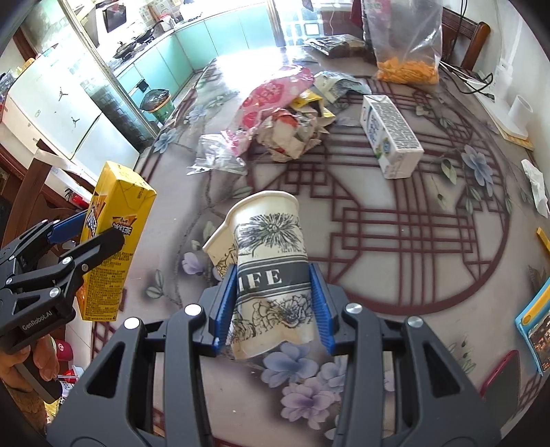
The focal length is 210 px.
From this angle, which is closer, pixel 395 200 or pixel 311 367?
pixel 311 367

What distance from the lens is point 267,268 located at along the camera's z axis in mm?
99

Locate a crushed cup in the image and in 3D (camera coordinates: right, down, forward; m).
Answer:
(271,264), at (-0.001, 0.024, 0.100)

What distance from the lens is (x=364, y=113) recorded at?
0.254 metres

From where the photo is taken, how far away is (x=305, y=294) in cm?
9.9

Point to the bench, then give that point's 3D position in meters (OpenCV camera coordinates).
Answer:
[429,192], at (0.196, -0.029, 0.213)

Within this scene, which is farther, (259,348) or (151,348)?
(259,348)

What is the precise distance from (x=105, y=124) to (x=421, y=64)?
1944 mm

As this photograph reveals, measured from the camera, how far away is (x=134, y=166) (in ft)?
5.201

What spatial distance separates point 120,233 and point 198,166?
16.3 cm

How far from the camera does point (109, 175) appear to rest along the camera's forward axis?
11.6cm

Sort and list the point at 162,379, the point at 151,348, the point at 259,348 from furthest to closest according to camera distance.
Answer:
the point at 162,379 > the point at 259,348 > the point at 151,348

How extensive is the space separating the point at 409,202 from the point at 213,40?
2762 millimetres

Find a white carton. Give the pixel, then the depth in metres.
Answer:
[390,137], 0.196 metres

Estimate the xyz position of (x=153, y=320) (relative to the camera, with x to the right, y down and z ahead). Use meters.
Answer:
(-0.155, 0.136, 0.216)

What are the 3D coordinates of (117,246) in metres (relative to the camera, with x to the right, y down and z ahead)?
(-0.109, 0.021, 0.118)

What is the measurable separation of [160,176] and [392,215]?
0.353 metres

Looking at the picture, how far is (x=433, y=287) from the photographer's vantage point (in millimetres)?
169

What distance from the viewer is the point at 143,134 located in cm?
158.5

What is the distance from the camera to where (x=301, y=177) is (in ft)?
0.851
